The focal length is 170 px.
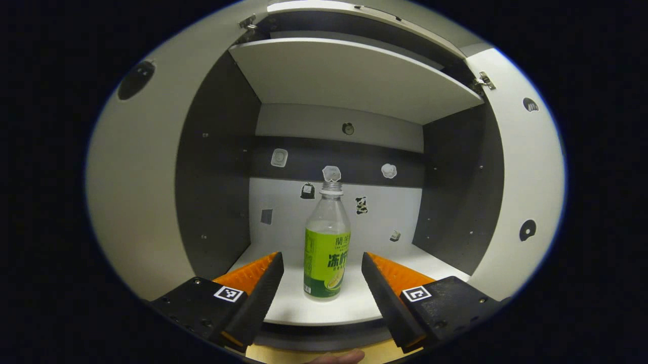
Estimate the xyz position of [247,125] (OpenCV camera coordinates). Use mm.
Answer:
(-166, -146, 304)

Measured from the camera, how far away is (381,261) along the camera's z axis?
4.77 inches

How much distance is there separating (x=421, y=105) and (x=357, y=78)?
18.0 centimetres

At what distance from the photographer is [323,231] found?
188 mm

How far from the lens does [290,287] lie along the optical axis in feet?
0.745

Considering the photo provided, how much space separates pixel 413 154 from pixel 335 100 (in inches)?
10.67

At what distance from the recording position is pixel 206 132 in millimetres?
165

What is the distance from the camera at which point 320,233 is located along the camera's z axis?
188mm

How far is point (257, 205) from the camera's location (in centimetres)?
37.3

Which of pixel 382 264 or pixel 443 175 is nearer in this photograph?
pixel 382 264

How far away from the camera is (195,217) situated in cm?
15.5

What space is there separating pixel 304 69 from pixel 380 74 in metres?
0.139

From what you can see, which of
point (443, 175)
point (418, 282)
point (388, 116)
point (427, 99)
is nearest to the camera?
point (418, 282)

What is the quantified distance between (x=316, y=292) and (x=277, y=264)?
0.408 feet

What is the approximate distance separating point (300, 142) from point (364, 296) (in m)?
0.393

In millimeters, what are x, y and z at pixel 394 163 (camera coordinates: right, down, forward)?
(191, -64, 400)

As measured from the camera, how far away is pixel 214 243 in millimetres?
198

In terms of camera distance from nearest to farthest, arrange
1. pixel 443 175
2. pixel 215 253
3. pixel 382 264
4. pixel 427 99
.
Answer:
pixel 382 264 < pixel 215 253 < pixel 427 99 < pixel 443 175

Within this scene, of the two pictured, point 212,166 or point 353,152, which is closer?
point 212,166

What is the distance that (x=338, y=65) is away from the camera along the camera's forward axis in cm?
20.5

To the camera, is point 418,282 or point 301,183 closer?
point 418,282

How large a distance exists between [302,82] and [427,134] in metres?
0.380

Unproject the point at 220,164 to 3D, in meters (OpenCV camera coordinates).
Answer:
(-0.165, -0.037, 0.223)
